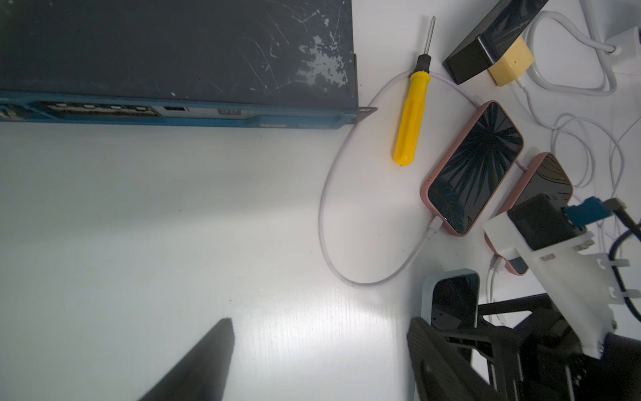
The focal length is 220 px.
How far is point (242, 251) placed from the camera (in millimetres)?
192

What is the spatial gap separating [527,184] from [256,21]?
34.4cm

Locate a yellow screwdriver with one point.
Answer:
[411,118]

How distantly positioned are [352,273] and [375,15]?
253mm

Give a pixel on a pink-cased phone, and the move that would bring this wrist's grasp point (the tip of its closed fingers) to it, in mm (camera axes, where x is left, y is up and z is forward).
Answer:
[473,166], offset (-175, 85, 159)

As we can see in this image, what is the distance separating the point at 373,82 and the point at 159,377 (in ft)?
1.01

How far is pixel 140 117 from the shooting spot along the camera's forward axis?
16.5 cm

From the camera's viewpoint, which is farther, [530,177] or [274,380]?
[530,177]

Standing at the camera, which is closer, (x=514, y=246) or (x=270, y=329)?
(x=514, y=246)

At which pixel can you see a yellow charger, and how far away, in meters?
(510, 62), 0.260 meters

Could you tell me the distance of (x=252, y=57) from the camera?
15.5 cm

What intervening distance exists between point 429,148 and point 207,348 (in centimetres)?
26.0

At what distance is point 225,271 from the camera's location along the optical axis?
0.616 ft

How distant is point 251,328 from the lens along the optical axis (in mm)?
192

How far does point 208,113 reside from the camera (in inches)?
6.65

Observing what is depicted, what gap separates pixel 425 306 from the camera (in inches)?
8.34

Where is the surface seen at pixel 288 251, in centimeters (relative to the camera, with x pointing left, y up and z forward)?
(2.8, -4.4, 20.3)

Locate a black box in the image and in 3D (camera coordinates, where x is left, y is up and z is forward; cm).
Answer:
(486,37), at (-16.2, 14.6, 21.7)

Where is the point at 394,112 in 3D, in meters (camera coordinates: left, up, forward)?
(-0.081, 0.087, 0.241)

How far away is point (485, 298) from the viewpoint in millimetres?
269

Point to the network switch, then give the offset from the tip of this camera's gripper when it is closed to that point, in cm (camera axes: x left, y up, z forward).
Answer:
[174, 52], offset (9.2, 13.7, 4.6)
